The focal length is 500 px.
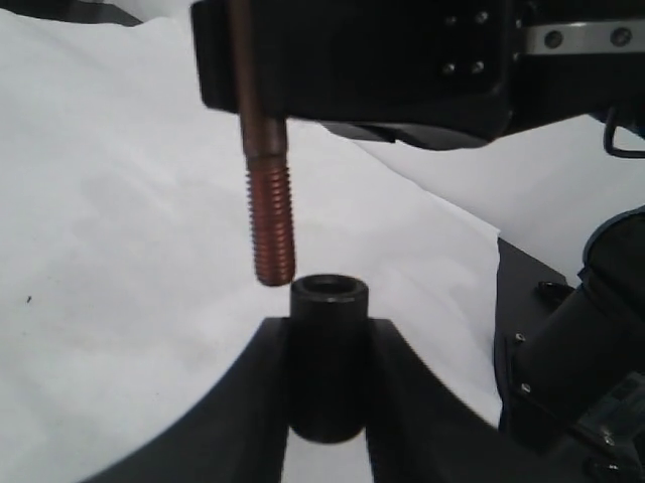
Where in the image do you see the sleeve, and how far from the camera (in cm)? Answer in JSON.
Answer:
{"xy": [330, 303], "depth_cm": 10.5}

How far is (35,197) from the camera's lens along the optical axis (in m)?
0.324

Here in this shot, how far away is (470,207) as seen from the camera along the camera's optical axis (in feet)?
2.247

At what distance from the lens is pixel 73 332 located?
255 mm

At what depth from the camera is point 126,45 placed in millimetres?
624

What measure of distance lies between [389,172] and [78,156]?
0.408 metres

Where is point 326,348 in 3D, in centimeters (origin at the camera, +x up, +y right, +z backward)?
(-2.7, 0.1, -10.5)

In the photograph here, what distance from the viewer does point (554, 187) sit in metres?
0.643

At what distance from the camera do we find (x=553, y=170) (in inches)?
25.03

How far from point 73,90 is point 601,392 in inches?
19.73

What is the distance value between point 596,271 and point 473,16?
0.294 metres

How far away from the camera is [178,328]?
0.949ft

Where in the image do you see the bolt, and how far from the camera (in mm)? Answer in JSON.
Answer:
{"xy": [270, 231], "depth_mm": 118}

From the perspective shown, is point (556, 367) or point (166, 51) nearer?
point (556, 367)

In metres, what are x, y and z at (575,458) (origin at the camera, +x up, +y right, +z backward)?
(-0.160, 0.169, -0.336)

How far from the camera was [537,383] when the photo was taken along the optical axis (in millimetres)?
365

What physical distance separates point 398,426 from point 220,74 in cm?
8.2

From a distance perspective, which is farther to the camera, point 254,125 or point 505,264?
point 505,264

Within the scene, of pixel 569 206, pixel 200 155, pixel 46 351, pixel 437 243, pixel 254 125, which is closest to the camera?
pixel 254 125
